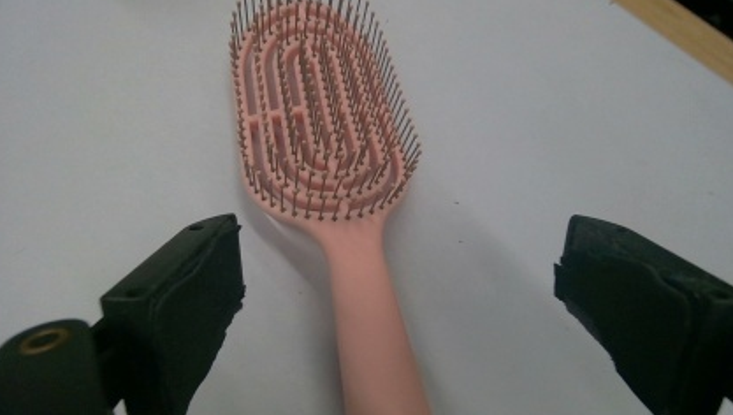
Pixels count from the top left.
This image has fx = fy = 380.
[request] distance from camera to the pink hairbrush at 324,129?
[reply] 16.6 cm
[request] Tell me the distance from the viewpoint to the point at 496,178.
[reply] 18.7 cm
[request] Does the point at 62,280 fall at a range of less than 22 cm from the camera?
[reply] Yes
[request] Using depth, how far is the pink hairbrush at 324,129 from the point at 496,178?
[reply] 8.7 cm
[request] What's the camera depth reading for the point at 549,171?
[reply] 19.5 cm
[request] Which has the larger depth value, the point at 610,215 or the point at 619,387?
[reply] The point at 610,215
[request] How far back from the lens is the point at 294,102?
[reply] 17.0 cm
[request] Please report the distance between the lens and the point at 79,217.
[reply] 14.2 cm
